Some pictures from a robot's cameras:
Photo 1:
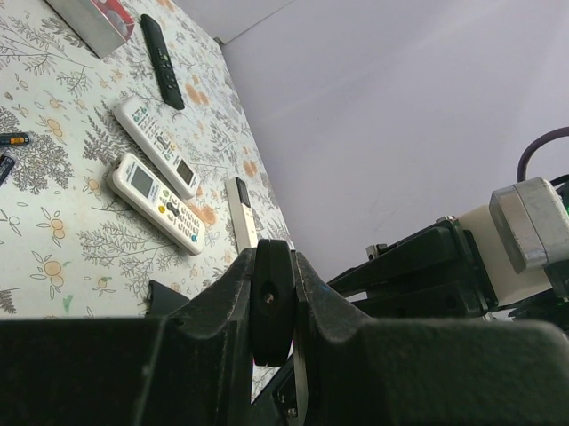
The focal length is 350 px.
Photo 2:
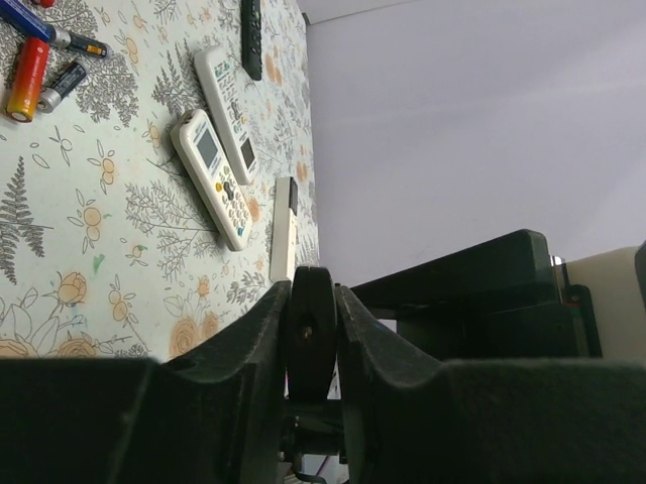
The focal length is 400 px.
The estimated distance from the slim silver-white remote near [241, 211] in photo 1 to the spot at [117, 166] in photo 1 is 24.5cm.
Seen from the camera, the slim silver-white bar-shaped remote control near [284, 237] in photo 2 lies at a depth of 52.7cm.
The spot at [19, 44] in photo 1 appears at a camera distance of 30.0cm.
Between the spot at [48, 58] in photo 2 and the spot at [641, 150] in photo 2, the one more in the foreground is the spot at [48, 58] in photo 2.
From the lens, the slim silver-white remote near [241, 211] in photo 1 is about 55.1cm away.
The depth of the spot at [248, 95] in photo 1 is 89.3cm.
